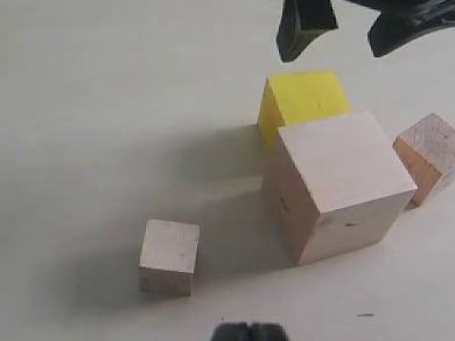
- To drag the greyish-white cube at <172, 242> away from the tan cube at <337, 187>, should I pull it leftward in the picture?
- Yes
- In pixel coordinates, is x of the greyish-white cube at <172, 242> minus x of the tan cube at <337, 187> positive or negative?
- Negative
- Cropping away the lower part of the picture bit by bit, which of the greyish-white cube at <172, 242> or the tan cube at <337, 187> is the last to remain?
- The tan cube
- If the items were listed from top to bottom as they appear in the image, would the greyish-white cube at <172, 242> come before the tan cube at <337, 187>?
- No
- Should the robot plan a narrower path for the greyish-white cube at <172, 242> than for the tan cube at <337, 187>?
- Yes
